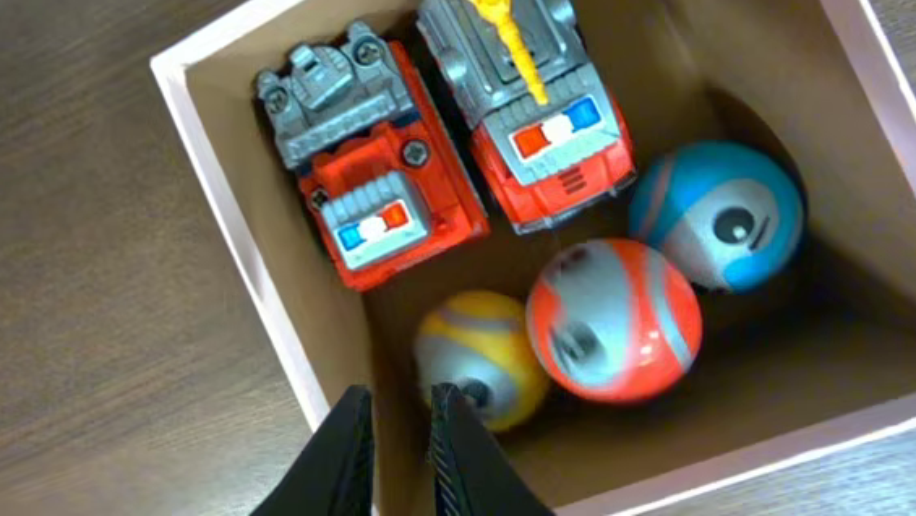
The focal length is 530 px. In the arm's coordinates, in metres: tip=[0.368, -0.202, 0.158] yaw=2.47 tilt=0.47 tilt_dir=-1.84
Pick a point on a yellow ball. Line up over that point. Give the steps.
Yellow ball: at (477, 357)
Going straight down, the gripper lands at: (463, 301)
Offset right in the image: about 0.007 m
Offset up in the image: about -0.020 m
Image right, in the arm's axes = (cos(yaw), sin(yaw)) = (cos(2.47), sin(2.47)) = (-0.783, 0.622)
Image up, in the arm's axes = (-sin(yaw), cos(yaw)) = (-0.622, -0.783)
Move = offset right * image right + offset up * image up = 0.007 * (-0.783, 0.622) + (-0.020) * (-0.622, -0.783) = (0.007, 0.020) m
New position = tip + move = (0.368, -0.202) + (0.007, 0.020) = (0.375, -0.182) m
Distance to move = sqrt(0.007^2 + 0.020^2) = 0.021 m
Lined up before the move (within 0.02 m)? 0.021 >= 0.02, so no
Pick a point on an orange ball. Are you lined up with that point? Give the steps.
Orange ball: at (612, 322)
Going straight down, the gripper lands at: (463, 301)
Offset right in the image: about 0.054 m
Offset up in the image: about 0.000 m
Image right, in the arm's axes = (cos(yaw), sin(yaw)) = (cos(2.47), sin(2.47)) = (-0.783, 0.622)
Image up, in the arm's axes = (-sin(yaw), cos(yaw)) = (-0.622, -0.783)
Move = offset right * image right + offset up * image up = 0.054 * (-0.783, 0.622) + 0.000 * (-0.622, -0.783) = (-0.042, 0.034) m
New position = tip + move = (0.368, -0.202) + (-0.042, 0.034) = (0.326, -0.168) m
Distance to move = sqrt((-0.042)^2 + 0.034^2) = 0.054 m
Lined up (within 0.02 m)? 0.054 >= 0.02, so no
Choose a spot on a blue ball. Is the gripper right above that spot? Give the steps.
Blue ball: at (723, 216)
Going straight down, the gripper lands at: (463, 301)
Offset right in the image: about 0.095 m
Offset up in the image: about 0.036 m
Image right, in the arm's axes = (cos(yaw), sin(yaw)) = (cos(2.47), sin(2.47)) = (-0.783, 0.622)
Image up, in the arm's axes = (-sin(yaw), cos(yaw)) = (-0.622, -0.783)
Move = offset right * image right + offset up * image up = 0.095 * (-0.783, 0.622) + 0.036 * (-0.622, -0.783) = (-0.097, 0.031) m
New position = tip + move = (0.368, -0.202) + (-0.097, 0.031) = (0.271, -0.171) m
Distance to move = sqrt((-0.097)^2 + 0.031^2) = 0.102 m
Lined up (within 0.02 m)? 0.102 >= 0.02, so no
